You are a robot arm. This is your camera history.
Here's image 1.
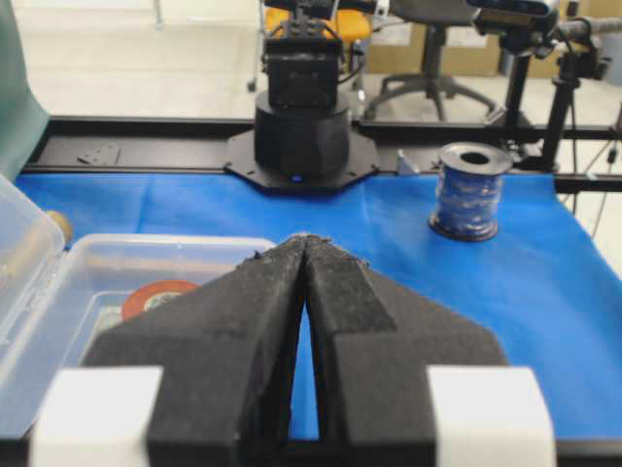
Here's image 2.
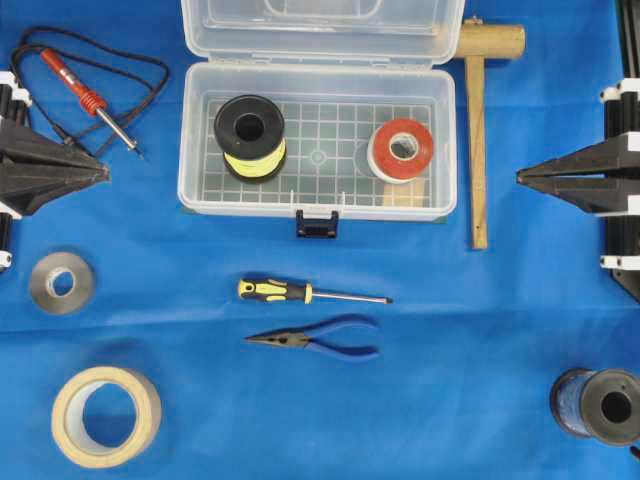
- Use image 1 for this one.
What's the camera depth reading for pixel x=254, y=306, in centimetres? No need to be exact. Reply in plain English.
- Depth: 11 cm.
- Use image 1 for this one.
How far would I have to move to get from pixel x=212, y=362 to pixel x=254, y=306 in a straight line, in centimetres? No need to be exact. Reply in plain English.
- It's about 2 cm.
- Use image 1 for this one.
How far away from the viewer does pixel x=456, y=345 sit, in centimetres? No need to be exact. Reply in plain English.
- That's 9 cm.
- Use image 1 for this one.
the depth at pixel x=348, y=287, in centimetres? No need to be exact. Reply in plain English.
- Approximately 12 cm.
